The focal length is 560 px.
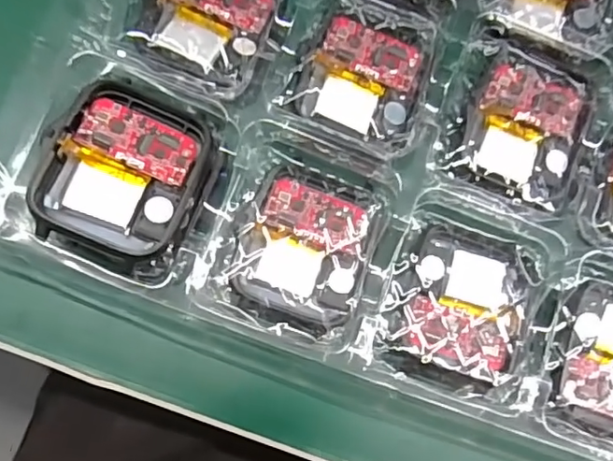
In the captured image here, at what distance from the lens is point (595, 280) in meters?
0.165

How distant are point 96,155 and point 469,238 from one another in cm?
10.7

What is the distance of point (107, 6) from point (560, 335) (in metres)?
0.160

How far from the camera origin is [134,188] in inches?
5.81

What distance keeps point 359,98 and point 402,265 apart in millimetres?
55

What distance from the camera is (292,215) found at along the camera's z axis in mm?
162

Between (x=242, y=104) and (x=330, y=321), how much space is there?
0.218ft

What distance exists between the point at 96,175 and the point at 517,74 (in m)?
0.129

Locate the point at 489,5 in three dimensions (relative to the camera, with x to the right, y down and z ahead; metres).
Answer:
(0.056, -0.068, 0.178)

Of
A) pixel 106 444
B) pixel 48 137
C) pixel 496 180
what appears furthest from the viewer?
pixel 106 444

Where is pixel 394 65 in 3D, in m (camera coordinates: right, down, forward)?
(0.027, -0.050, 0.178)

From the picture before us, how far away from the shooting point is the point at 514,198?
0.165m

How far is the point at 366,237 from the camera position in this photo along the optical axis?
0.159 m

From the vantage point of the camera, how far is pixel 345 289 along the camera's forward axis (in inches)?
6.18

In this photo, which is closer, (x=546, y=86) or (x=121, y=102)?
(x=121, y=102)

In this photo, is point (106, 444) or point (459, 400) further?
point (106, 444)

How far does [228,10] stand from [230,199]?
63mm

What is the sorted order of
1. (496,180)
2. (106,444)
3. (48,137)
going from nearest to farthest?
(48,137), (496,180), (106,444)

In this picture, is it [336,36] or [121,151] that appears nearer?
[121,151]

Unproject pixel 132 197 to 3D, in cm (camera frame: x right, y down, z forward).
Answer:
(-4.6, -0.8, 14.7)

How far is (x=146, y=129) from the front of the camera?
15.1 centimetres

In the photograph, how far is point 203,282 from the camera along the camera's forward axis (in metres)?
0.147

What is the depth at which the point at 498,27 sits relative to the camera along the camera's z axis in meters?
0.176
